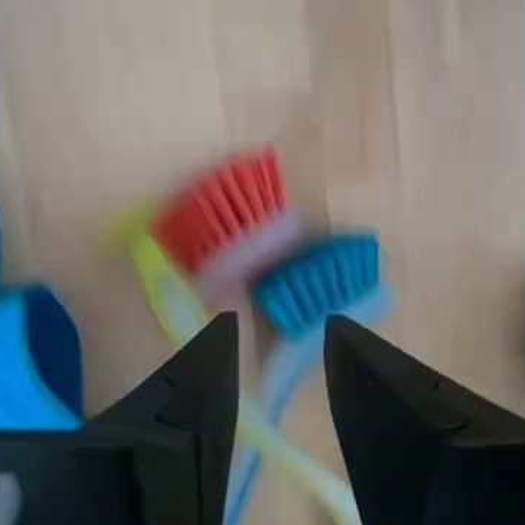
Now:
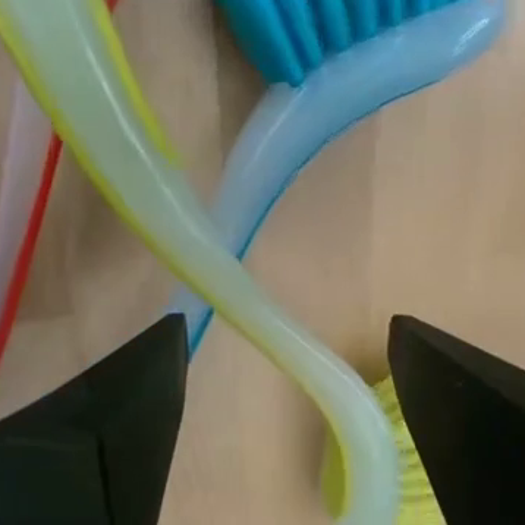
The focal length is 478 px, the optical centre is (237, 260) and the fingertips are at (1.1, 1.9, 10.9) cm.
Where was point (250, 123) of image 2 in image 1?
[272, 352]
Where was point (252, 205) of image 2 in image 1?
[282, 396]
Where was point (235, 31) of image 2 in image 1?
[266, 311]
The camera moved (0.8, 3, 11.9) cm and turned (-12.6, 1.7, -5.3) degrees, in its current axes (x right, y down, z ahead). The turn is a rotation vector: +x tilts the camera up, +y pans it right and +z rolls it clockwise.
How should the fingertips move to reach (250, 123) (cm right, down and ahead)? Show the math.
Match in image 1: (272, 352)
Lens distortion: small
Without the rotation = (272, 352) rotated by (12.6, -1.7, 5.3) degrees = (254, 248)
Shift in y = 248 - 123 = 125 px
Pixels from centre = 248 - 260 = -12 px
Depth = (focal length · move down - pixels from centre · move ahead) / shift = (478 · 3 - (-12) · 11.9) / 125 = (1434 - (-142.8)) / 125 = 1576.8 / 125 = 12.6 cm
Right of the camera = (x - centre x) · depth / focal length = (250 - 237) · 12.6 / 478 = 0.3 cm
Down from the camera = (y - centre y) · depth / focal length = (123 - 260) · 12.6 / 478 = -3.6 cm
Offset = (right, down, depth) - fingertips = (0.3, -3.6, 12.6) - (1.1, 1.9, 10.9) = (-0.8, -5.5, 1.7) cm
Between the fingers? no
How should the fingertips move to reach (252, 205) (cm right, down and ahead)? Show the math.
Match in image 1: (282, 396)
Lens distortion: small
Without the rotation = (282, 396) rotated by (12.6, -1.7, 5.3) degrees = (259, 290)
Shift in y = 290 - 205 = 85 px
Pixels from centre = 290 - 260 = 30 px
Depth = (focal length · move down - pixels from centre · move ahead) / shift = (478 · 3 - 30 · 11.9) / 85 = (1434 - 357) / 85 = 1077 / 85 = 12.7 cm
Right of the camera = (x - centre x) · depth / focal length = (252 - 237) · 12.7 / 478 = 0.4 cm
Down from the camera = (y - centre y) · depth / focal length = (205 - 260) · 12.7 / 478 = -1.5 cm
Offset = (right, down, depth) - fingertips = (0.4, -1.5, 12.7) - (1.1, 1.9, 10.9) = (-0.7, -3.4, 1.8) cm
Between the fingers? no
